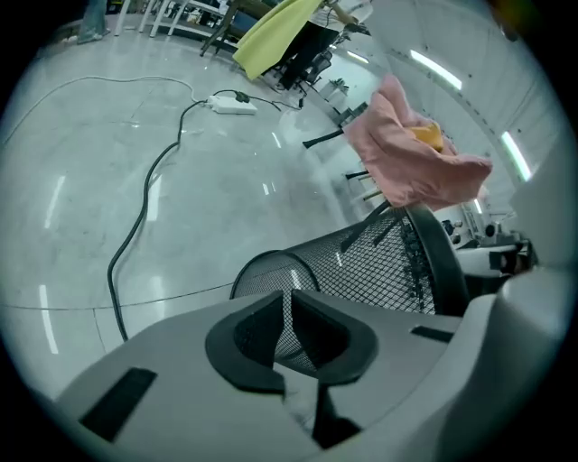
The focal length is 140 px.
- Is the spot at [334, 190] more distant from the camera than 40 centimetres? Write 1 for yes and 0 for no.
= 1
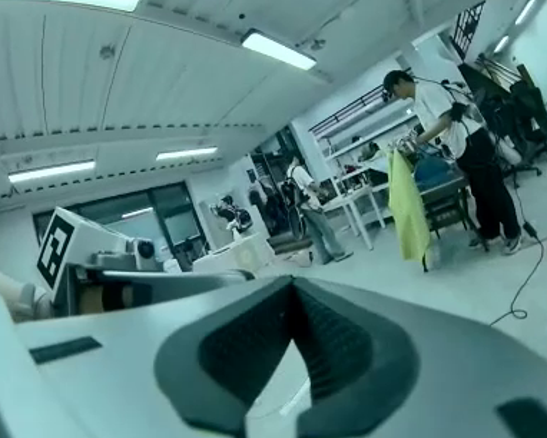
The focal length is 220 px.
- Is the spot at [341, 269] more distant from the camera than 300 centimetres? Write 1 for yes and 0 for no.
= 0
